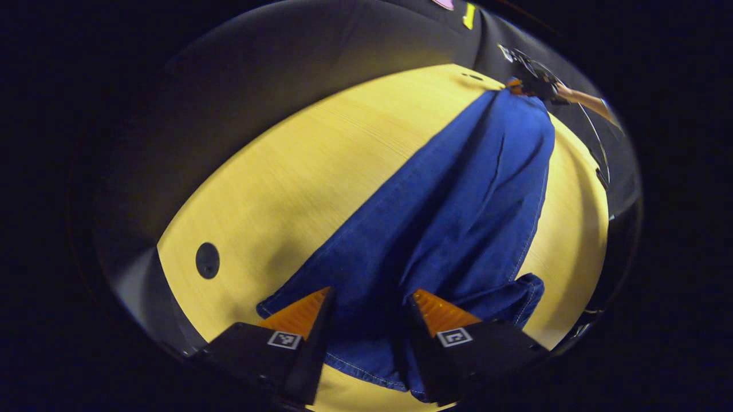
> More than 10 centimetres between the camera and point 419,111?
yes
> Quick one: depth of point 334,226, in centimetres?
Estimated at 17.6 centimetres.
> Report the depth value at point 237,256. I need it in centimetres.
Around 16.0 centimetres.
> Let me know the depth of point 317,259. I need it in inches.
About 6.4 inches.
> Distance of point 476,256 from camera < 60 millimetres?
no
